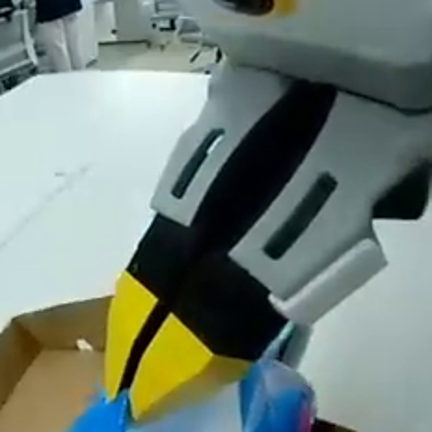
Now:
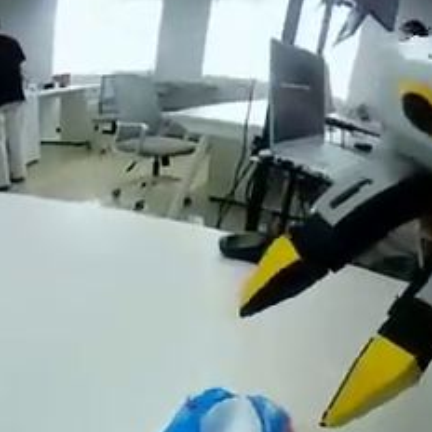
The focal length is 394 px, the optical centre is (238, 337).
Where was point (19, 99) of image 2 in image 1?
[75, 5]
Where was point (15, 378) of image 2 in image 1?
[146, 165]
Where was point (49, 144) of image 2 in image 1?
[106, 44]
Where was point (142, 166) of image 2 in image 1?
[205, 56]
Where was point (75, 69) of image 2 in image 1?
out of view
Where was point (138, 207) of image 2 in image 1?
hidden
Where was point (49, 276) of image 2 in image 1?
[158, 114]
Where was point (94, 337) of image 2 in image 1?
hidden
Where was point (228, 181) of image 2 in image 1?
hidden
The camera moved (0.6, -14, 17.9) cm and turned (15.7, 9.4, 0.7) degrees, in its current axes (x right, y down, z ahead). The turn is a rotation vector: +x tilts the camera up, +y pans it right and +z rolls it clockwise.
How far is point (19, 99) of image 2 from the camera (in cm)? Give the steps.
In image 1: (75, 5)
Lens distortion: too large to triangulate
Depth by eye ≈ 234.2 cm
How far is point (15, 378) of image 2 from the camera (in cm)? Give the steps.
In image 1: (146, 165)
Lens distortion: too large to triangulate
Depth by eye ≈ 34.8 cm
